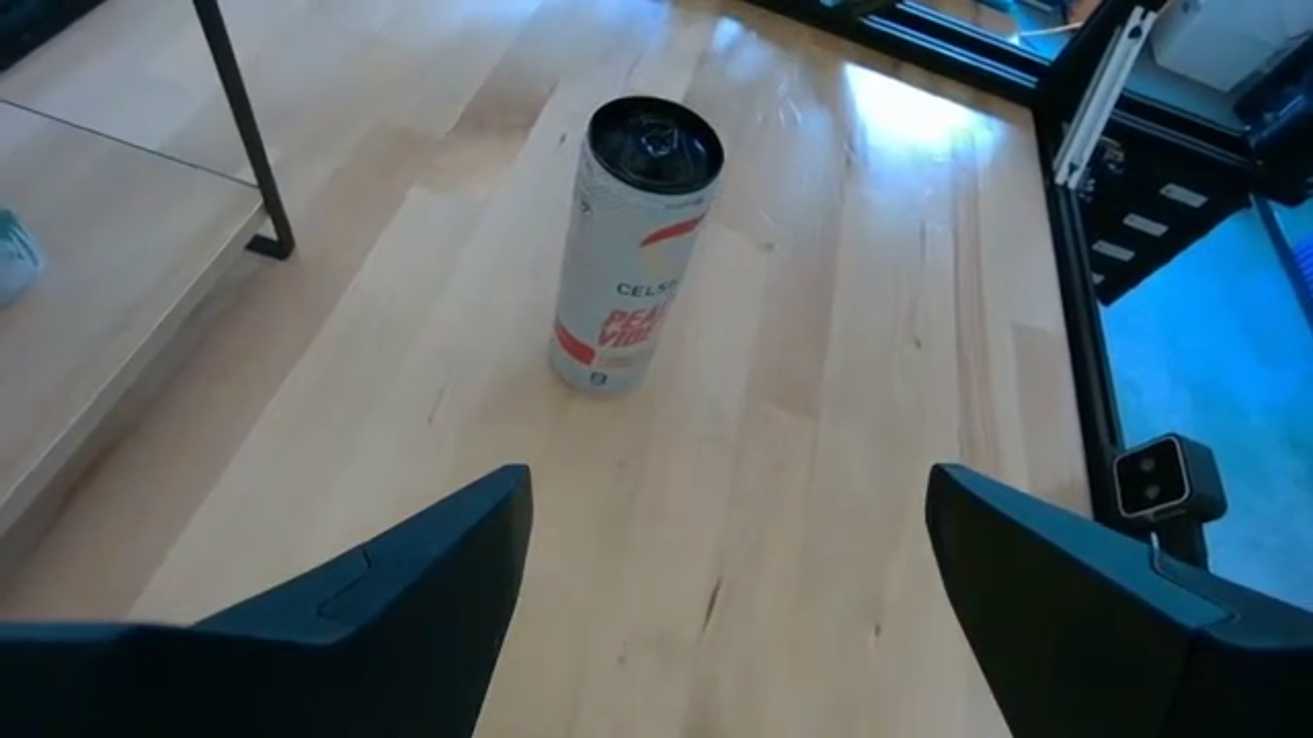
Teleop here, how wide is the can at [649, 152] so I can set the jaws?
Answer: 5.3 centimetres
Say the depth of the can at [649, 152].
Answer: 25.6 centimetres
